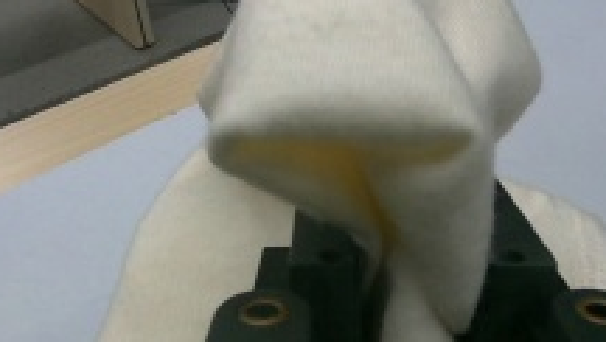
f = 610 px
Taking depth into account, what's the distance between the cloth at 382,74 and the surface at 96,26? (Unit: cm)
Looks like 209 centimeters.
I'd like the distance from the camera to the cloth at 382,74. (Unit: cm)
Depth: 6 centimeters.
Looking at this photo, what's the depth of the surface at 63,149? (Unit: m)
0.44 meters, roughly.
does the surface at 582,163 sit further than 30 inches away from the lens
no
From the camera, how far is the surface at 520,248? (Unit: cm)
Its depth is about 8 centimeters.
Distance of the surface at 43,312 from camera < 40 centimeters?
yes
